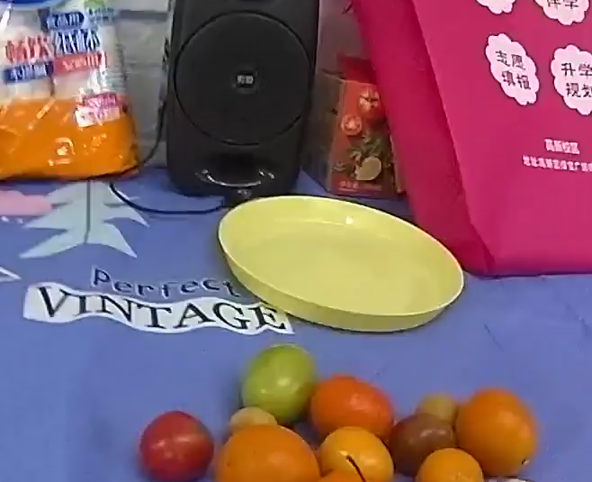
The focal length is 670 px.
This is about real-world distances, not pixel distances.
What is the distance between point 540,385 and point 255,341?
196mm

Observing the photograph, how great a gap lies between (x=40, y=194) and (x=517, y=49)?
468mm

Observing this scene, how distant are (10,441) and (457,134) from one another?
0.430m

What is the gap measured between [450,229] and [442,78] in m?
0.132

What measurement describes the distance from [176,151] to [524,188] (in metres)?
0.323

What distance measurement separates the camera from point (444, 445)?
1.041ft

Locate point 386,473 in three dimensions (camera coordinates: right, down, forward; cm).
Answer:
(4.0, 10.0, 27.8)

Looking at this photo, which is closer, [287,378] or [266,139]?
[287,378]

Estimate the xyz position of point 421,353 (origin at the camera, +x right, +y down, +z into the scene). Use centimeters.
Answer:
(8.5, 7.4, 44.3)

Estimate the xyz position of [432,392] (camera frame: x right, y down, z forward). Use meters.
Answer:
(0.085, 0.092, 0.402)

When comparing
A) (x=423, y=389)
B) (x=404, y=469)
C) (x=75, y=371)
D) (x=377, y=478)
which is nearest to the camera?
(x=377, y=478)

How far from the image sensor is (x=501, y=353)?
460 mm

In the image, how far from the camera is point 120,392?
0.348 meters

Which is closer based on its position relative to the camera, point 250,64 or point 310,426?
point 310,426

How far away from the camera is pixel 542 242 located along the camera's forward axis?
591 millimetres

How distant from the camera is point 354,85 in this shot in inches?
25.68

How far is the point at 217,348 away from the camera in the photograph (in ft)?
1.325

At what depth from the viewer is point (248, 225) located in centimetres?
55.5

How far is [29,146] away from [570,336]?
1.661 ft

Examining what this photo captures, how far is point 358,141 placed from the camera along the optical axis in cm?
67.2

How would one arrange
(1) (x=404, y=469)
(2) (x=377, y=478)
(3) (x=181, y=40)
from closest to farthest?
(2) (x=377, y=478)
(1) (x=404, y=469)
(3) (x=181, y=40)

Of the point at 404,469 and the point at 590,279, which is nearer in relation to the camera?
the point at 404,469

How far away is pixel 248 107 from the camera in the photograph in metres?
0.616
